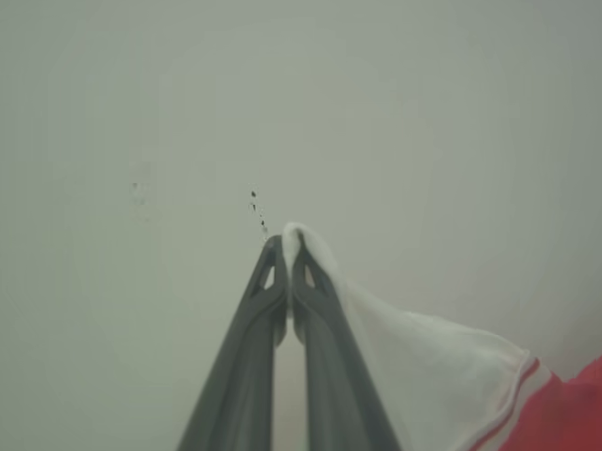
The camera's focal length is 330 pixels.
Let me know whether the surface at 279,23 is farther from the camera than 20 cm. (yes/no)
Yes
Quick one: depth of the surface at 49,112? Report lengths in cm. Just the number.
44.4
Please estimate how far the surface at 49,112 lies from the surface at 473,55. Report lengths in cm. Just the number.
60.7
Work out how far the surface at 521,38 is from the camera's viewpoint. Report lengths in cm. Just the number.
46.2
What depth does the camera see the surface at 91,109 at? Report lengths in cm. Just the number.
45.0
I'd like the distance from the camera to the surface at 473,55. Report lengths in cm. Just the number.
47.5
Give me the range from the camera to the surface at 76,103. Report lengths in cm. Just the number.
44.9
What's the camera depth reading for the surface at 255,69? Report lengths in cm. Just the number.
47.2
